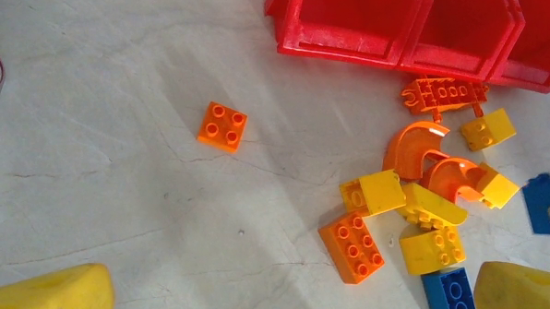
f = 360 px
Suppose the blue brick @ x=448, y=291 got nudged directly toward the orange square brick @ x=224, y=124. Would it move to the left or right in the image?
left
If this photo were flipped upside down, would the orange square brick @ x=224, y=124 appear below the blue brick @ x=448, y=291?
yes
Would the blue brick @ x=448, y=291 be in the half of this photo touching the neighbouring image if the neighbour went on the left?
no
